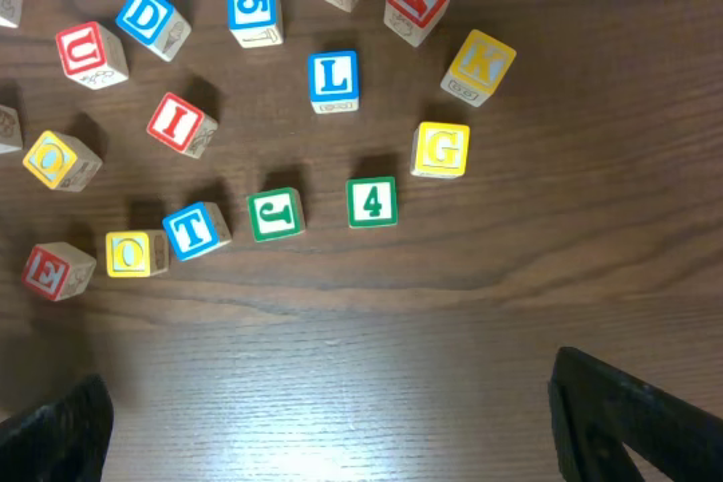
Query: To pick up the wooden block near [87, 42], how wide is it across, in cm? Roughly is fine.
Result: 4
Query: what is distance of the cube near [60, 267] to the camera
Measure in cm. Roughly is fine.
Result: 29
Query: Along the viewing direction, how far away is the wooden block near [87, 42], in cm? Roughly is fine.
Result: 28
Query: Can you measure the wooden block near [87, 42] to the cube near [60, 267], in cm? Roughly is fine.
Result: 15
